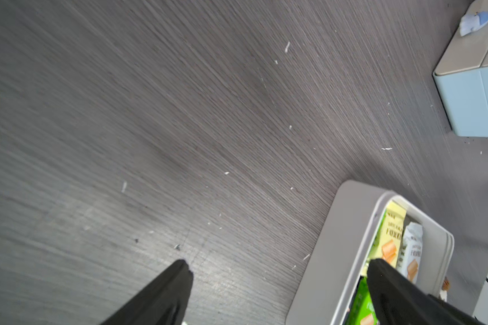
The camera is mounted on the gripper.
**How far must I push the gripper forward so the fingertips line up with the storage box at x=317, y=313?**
4.0 centimetres

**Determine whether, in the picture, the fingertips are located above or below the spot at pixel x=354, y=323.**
above

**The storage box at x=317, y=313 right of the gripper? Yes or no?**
yes

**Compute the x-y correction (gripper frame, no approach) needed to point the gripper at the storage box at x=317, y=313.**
right 4.2 centimetres; down 11.2 centimetres

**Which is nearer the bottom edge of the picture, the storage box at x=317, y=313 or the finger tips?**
the storage box at x=317, y=313

